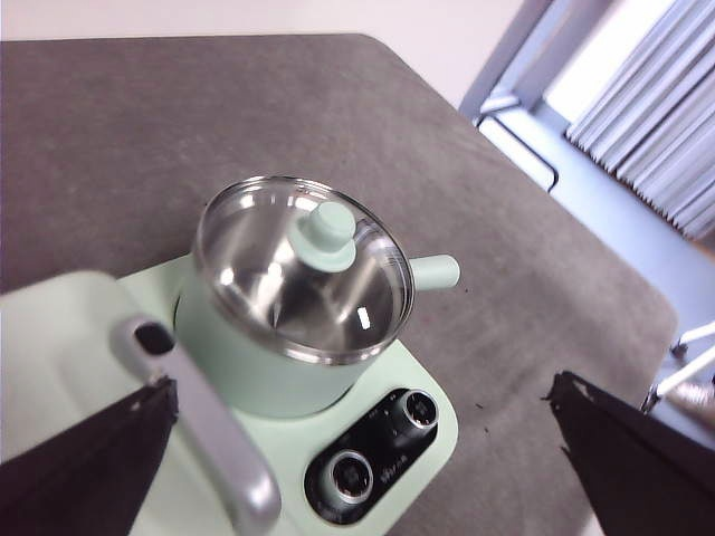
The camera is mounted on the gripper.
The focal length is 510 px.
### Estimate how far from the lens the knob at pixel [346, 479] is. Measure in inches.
About 13.4 inches.

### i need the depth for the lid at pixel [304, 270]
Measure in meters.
About 0.334 meters.

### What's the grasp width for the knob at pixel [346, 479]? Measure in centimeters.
About 3.6 centimeters.

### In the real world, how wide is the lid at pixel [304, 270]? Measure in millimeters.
About 153 millimeters.

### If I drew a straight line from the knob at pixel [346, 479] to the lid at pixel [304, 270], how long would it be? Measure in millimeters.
About 142 millimeters.

